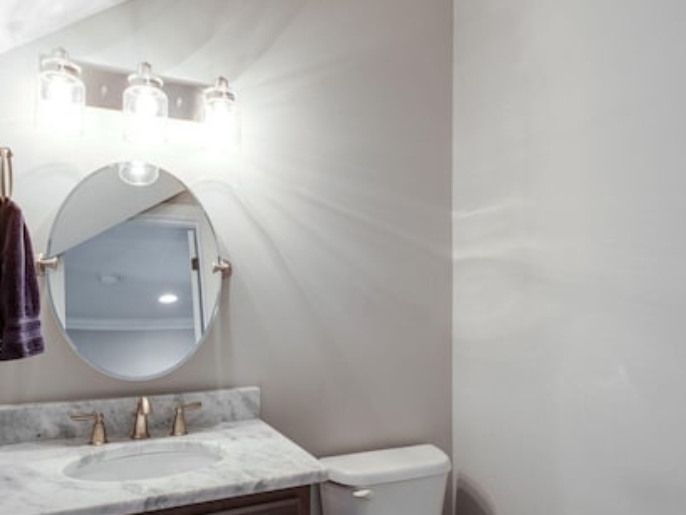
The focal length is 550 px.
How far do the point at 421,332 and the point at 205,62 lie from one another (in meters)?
1.20

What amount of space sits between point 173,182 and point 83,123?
0.30 meters

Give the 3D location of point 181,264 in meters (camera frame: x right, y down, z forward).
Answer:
(-0.50, 0.02, 1.71)

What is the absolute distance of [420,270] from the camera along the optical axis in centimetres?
209

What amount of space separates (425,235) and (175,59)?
105 centimetres

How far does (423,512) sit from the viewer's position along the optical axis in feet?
5.72

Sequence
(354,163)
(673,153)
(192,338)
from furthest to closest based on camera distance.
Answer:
(354,163) → (192,338) → (673,153)

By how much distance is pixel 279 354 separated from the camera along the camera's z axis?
1.83m

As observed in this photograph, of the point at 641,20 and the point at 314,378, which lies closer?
the point at 641,20

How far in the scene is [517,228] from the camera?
6.06ft

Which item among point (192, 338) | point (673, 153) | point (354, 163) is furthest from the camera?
point (354, 163)

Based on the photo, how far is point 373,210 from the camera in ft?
6.62

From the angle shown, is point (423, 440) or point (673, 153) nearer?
point (673, 153)

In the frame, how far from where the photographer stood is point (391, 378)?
202 cm

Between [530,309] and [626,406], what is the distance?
420 mm

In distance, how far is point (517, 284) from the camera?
183cm

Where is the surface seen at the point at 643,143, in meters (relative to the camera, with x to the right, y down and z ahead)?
(0.77, -0.29, 1.45)

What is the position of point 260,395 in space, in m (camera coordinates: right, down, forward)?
(-0.27, 0.45, 1.79)

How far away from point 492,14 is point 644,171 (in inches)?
35.3

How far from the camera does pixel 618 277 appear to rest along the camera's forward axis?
148cm

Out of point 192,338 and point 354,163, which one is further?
point 354,163

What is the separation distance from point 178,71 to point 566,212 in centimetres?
126

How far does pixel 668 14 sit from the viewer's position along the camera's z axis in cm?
140
